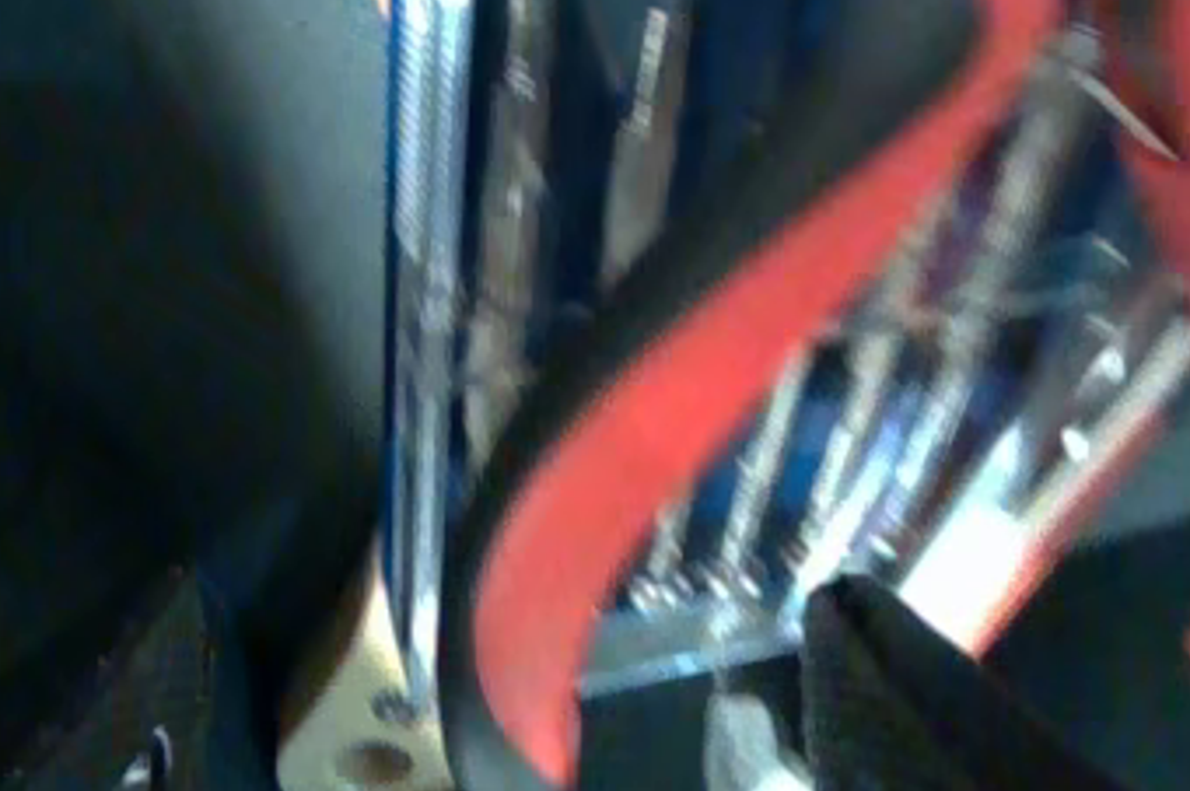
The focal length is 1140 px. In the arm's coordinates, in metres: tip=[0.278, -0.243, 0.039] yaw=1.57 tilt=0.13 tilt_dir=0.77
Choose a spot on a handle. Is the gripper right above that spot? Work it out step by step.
Handle: pixel (757, 267)
Where the gripper would land: (501, 636)
Gap right in the picture ≈ 0.016 m
Gap up in the picture ≈ 0.039 m
Picture right, in the arm's axes = (cos(yaw), sin(yaw)) = (cos(1.57), sin(1.57)) = (0.001, 1.000)
Picture up, in the arm's axes = (-sin(yaw), cos(yaw)) = (-1.000, 0.001)
Move = gap right · picture right + gap up · picture up = 0.016 · (0.001, 1.000) + 0.039 · (-1.000, 0.001) = (-0.039, 0.016) m
New position = tip + move = (0.278, -0.243) + (-0.039, 0.016) = (0.239, -0.227) m
Distance to move = √((-0.039)² + 0.016²) = 0.042 m
Lined up (within 0.02 m)? 0.042 ≥ 0.02, so no
